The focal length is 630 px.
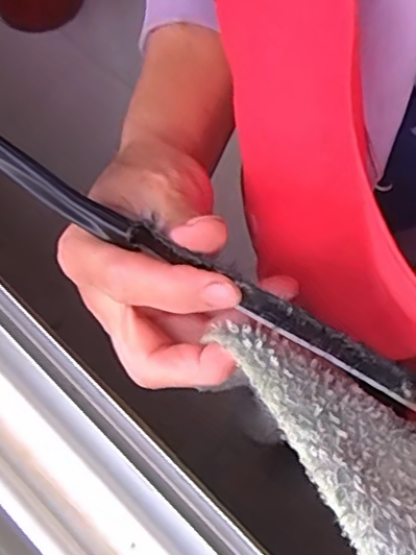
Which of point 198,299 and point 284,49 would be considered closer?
point 198,299

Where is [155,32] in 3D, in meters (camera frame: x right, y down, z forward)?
(-0.028, -0.134, 0.367)

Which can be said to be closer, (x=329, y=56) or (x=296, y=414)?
(x=296, y=414)

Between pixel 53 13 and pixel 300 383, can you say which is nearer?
pixel 300 383

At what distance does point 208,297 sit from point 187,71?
16.6 centimetres

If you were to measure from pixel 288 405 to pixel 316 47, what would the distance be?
0.447 ft

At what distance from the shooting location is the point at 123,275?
23.4cm

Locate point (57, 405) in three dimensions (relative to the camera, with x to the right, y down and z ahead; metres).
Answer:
(-0.072, 0.062, 0.305)

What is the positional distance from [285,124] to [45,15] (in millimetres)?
1544

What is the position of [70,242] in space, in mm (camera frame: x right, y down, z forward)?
(-56, -14, 266)

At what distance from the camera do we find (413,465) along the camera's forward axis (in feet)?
0.684

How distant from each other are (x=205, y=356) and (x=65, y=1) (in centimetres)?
171.2

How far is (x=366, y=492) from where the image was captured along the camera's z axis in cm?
19.5

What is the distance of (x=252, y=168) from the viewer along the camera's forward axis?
1.034 ft

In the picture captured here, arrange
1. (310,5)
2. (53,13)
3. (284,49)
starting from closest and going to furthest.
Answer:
(310,5)
(284,49)
(53,13)

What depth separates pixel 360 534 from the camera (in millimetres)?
190

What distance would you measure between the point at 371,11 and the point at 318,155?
65 mm

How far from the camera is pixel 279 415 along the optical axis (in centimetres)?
21.9

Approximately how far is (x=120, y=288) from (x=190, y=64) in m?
0.162

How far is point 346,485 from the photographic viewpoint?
0.198 metres

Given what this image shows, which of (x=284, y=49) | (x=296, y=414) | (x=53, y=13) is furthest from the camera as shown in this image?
(x=53, y=13)

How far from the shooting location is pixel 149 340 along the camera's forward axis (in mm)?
261

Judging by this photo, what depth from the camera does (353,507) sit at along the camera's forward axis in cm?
19.3
